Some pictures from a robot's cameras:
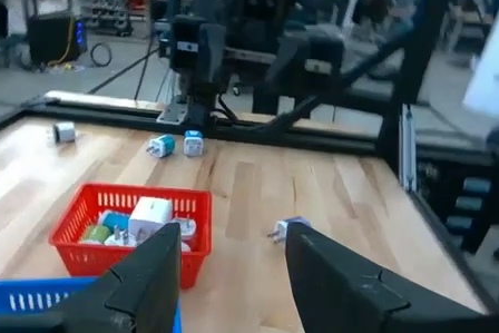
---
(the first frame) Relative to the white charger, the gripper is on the right.
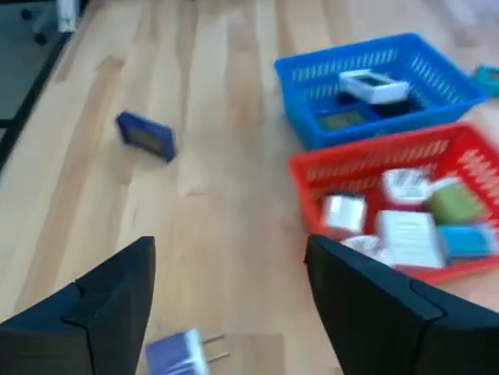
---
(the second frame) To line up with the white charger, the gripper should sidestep right.
